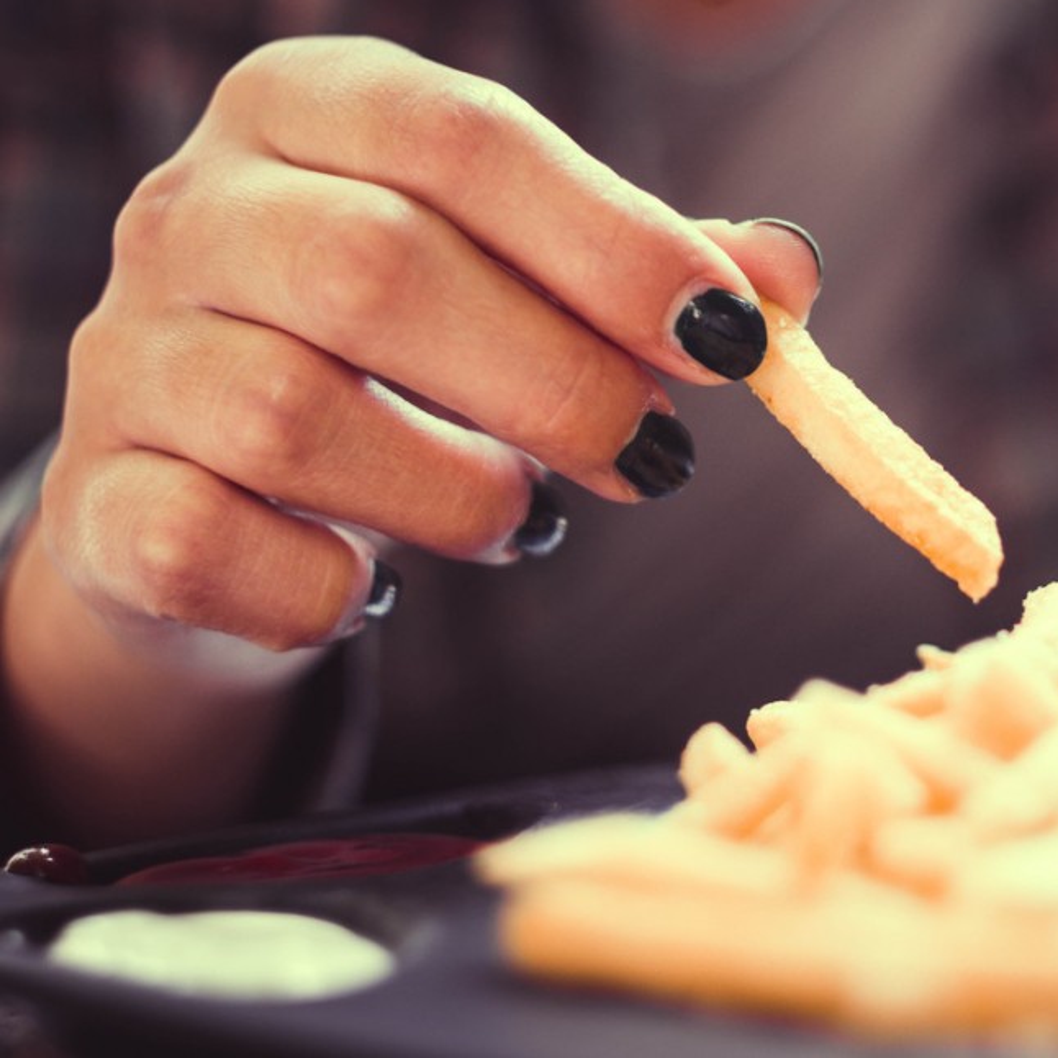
Of the white dipping sauce seen at (225, 952) and the spot at pixel (328, 122), the one in front from the camera's view is the white dipping sauce seen at (225, 952).
In this image, the depth of the held french fry seen at (875, 457) is roughly 32.2 centimeters.
The distance between the lens and the spot at pixel (551, 382) is 34.9 centimeters.
The spot at pixel (359, 333) sits 35.0 centimeters from the camera.
The depth at the spot at pixel (339, 423) is 35.8 centimeters.
